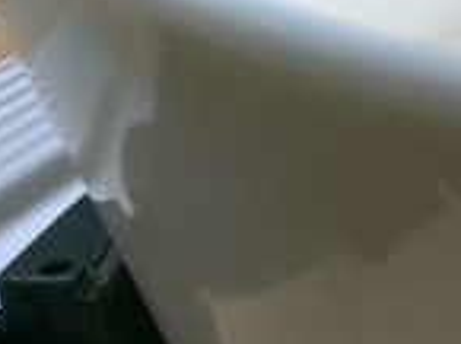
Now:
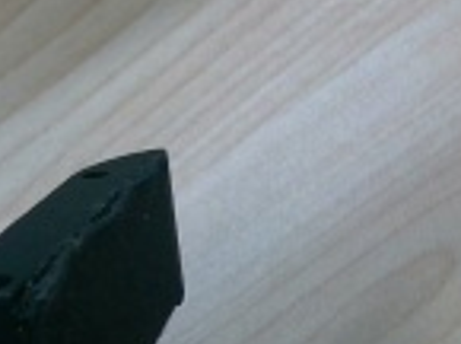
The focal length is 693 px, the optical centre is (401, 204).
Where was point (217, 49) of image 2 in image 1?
out of view
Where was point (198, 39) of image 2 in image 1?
out of view
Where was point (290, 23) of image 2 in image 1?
out of view
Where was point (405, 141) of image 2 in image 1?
out of view
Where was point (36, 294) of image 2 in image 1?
on the gripper
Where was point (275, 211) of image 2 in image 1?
out of view
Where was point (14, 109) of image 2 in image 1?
out of view
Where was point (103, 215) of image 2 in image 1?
on the gripper
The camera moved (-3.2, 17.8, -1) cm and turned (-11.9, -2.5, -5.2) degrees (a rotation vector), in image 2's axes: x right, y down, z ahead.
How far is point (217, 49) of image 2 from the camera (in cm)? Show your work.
In image 1: out of view, so can't triangulate
Estimated depth ≈ 16.0 cm
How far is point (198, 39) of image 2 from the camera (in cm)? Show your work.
In image 1: out of view, so can't triangulate
Estimated depth ≈ 16.1 cm
